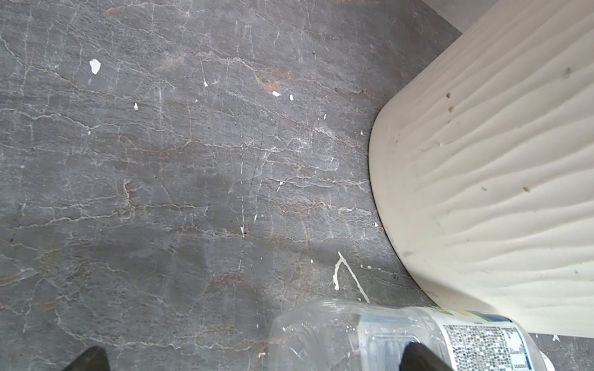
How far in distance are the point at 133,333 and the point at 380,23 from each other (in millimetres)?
373

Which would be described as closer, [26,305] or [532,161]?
[26,305]

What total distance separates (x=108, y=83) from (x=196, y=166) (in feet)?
0.24

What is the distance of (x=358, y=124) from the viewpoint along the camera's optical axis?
0.29 m

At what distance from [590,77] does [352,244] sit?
149mm

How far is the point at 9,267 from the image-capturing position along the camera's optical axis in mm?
129

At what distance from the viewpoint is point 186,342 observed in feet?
0.52

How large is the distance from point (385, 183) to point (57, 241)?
0.728 feet

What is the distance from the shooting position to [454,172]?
20.7 centimetres

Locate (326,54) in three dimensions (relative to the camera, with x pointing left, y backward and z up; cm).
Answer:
(-2.5, -30.3, 11.5)

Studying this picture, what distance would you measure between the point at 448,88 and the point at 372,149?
0.07 m

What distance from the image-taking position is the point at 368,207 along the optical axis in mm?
263

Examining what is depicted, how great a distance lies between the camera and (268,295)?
0.632 feet

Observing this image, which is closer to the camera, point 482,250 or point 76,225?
point 76,225

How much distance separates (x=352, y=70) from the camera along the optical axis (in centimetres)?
31.5

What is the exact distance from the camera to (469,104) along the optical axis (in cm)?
20.2

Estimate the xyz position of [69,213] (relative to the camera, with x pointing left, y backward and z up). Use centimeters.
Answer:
(11.9, -14.9, -1.4)

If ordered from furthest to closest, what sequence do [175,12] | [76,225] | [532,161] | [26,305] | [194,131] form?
[175,12] → [194,131] → [532,161] → [76,225] → [26,305]

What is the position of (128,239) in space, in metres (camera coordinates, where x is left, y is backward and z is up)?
(0.092, -0.161, -0.028)

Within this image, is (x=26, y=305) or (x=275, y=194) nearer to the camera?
(x=26, y=305)

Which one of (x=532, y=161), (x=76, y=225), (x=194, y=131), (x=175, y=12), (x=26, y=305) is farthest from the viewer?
(x=175, y=12)

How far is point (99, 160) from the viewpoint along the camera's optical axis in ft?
0.54

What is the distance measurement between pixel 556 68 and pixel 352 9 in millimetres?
236
